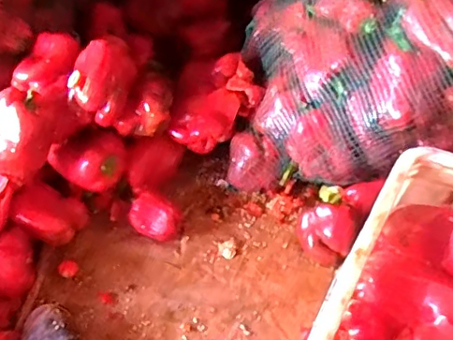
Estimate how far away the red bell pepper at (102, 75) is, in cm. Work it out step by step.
Edges: (121, 39), (90, 117)
Actual size ≈ 11.9 cm
Size in the image = sqrt((121 - 90)^2 + (117 - 39)^2) = 84 px
Focal length ≈ 530 px
Depth = focal length * actual size / size in the image = 530 * 11.9 / 84 = 75.1 cm
